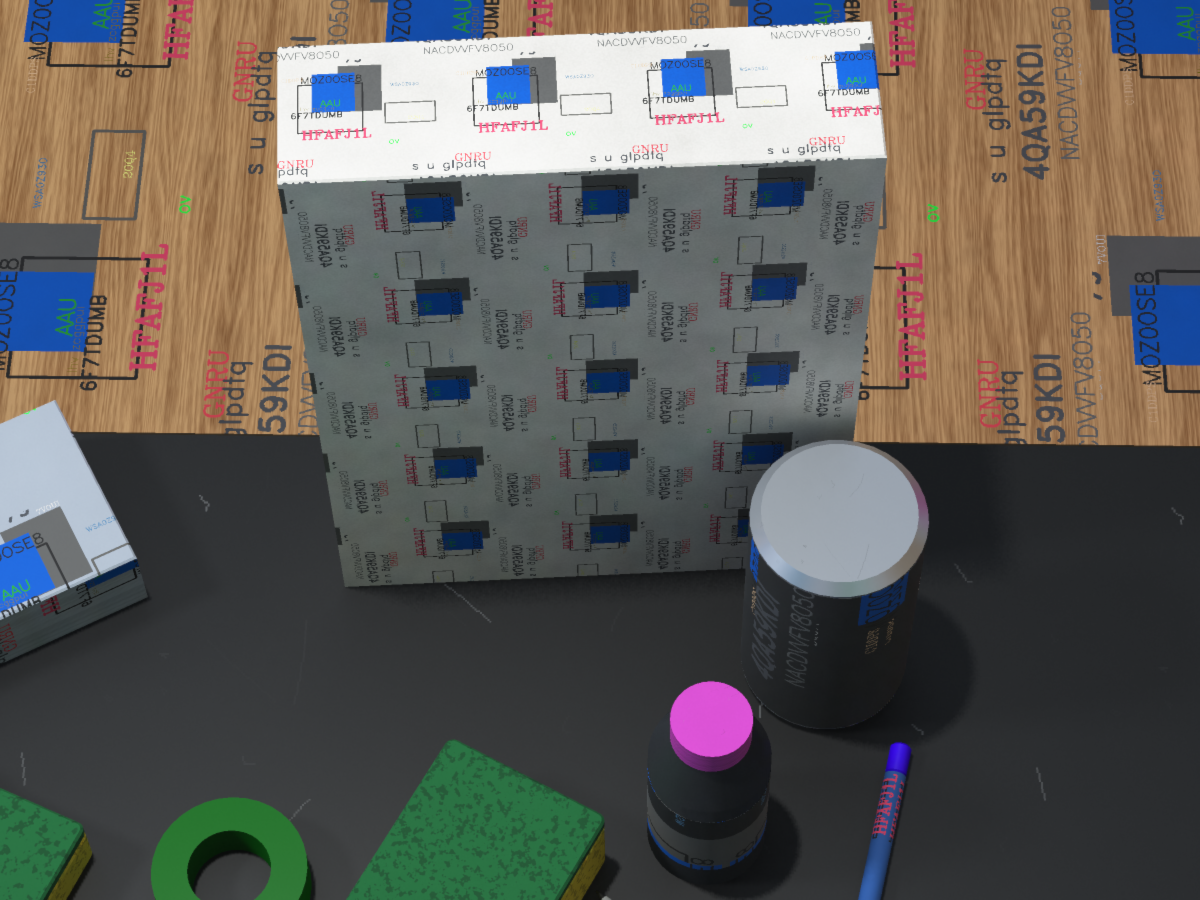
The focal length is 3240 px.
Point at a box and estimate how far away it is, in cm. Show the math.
Location: (576, 287)
Endpoints: (300, 317), (870, 292)
Size in pixels = sqrt((870 - 300)^2 + (317 - 292)^2) = 571 px
Physical size ≈ 20.0 cm
Depth = focal length * physical size / size in pixels = 3240 * 20.0 / 571 = 113.5 cm
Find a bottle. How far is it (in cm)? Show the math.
Location: (708, 785)
Endpoints: (647, 780), (769, 786)
Size in pixels = sqrt((769 - 647)^2 + (786 - 780)^2) = 122 px
Physical size ≈ 4.5 cm
Depth = focal length * physical size / size in pixels = 3240 * 4.5 / 122 = 119.5 cm
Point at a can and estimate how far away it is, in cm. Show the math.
Location: (831, 582)
Endpoints: (745, 572), (916, 596)
Size in pixels = sqrt((916 - 745)^2 + (596 - 572)^2) = 173 px
Physical size ≈ 6.4 cm
Depth = focal length * physical size / size in pixels = 3240 * 6.4 / 173 = 119.9 cm
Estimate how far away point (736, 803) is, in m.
1.19
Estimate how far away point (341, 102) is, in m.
1.08
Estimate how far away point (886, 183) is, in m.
2.40
